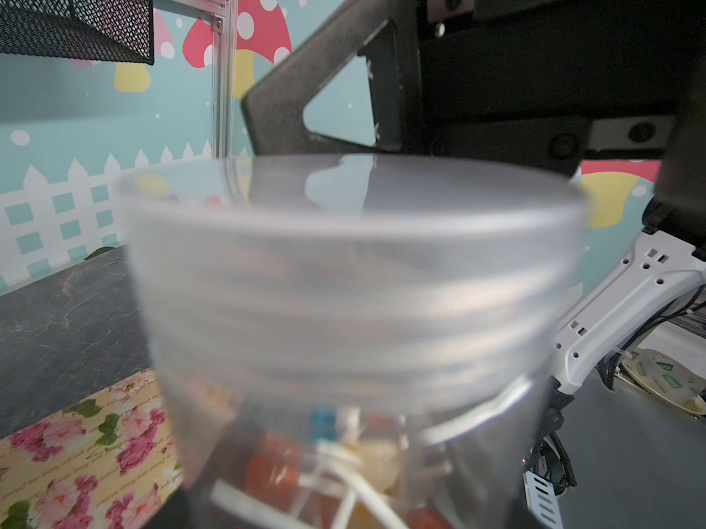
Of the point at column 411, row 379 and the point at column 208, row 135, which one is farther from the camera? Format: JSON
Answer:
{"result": "point at column 208, row 135"}
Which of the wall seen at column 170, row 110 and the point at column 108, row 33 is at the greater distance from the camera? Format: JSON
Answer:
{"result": "wall seen at column 170, row 110"}
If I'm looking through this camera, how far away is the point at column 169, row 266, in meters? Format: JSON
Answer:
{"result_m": 0.062}
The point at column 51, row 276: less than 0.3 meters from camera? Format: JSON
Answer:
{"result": false}
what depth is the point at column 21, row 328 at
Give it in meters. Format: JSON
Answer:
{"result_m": 0.398}
